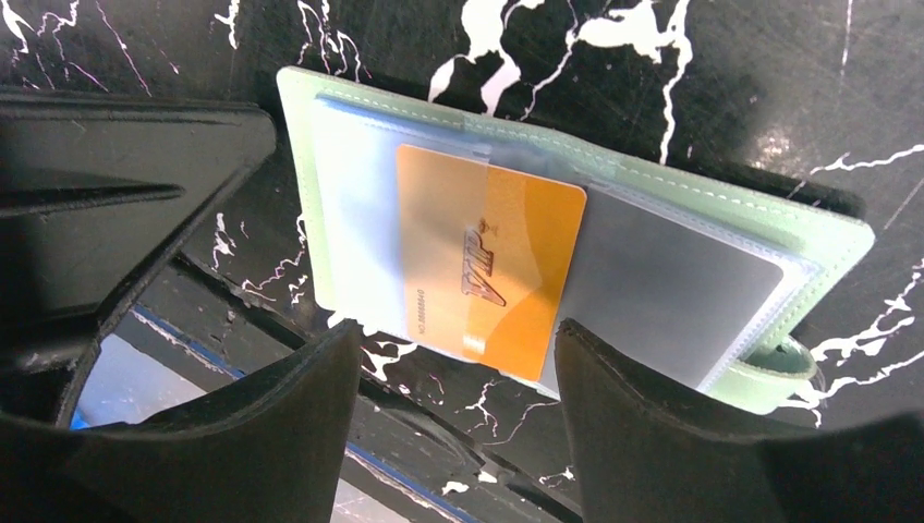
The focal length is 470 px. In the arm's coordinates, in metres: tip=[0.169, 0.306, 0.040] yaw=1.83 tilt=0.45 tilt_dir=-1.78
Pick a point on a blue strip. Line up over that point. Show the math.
Blue strip: at (399, 477)
Going straight down, the gripper lands at: (474, 295)
Gap right in the image ≈ -0.056 m
Gap up in the image ≈ -0.195 m
Image right, in the arm's axes = (cos(yaw), sin(yaw)) = (cos(1.83), sin(1.83)) = (-0.256, 0.967)
Image up, in the arm's axes = (-sin(yaw), cos(yaw)) = (-0.967, -0.256)
Move = gap right × image right + gap up × image up = -0.056 × (-0.256, 0.967) + (-0.195) × (-0.967, -0.256) = (0.203, -0.004) m
New position = tip + move = (0.169, 0.306) + (0.203, -0.004) = (0.372, 0.302) m
Length of the move = √(0.203² + (-0.004)²) = 0.203 m
Already lined up (within 0.02 m)? 0.203 ≥ 0.02, so no
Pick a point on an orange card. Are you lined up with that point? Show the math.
Orange card: at (484, 262)
Going straight down, the gripper lands at: (474, 295)
Gap right in the image ≈ 0.003 m
Gap up in the image ≈ 0.016 m
Image right, in the arm's axes = (cos(yaw), sin(yaw)) = (cos(1.83), sin(1.83)) = (-0.256, 0.967)
Image up, in the arm's axes = (-sin(yaw), cos(yaw)) = (-0.967, -0.256)
Move = gap right × image right + gap up × image up = 0.003 × (-0.256, 0.967) + 0.016 × (-0.967, -0.256) = (-0.016, -0.001) m
New position = tip + move = (0.169, 0.306) + (-0.016, -0.001) = (0.153, 0.305) m
Length of the move = √((-0.016)² + (-0.001)²) = 0.016 m
Lined up (within 0.02 m)? 0.016 < 0.02, so yes
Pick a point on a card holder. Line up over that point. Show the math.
Card holder: at (839, 234)
Going straight down, the gripper lands at: (474, 295)
Gap right in the image ≈ 0.089 m
Gap up in the image ≈ 0.047 m
Image right, in the arm's axes = (cos(yaw), sin(yaw)) = (cos(1.83), sin(1.83)) = (-0.256, 0.967)
Image up, in the arm's axes = (-sin(yaw), cos(yaw)) = (-0.967, -0.256)
Move = gap right × image right + gap up × image up = 0.089 × (-0.256, 0.967) + 0.047 × (-0.967, -0.256) = (-0.068, 0.074) m
New position = tip + move = (0.169, 0.306) + (-0.068, 0.074) = (0.101, 0.380) m
Length of the move = √((-0.068)² + 0.074²) = 0.100 m
Already lined up (within 0.02 m)? 0.100 ≥ 0.02, so no
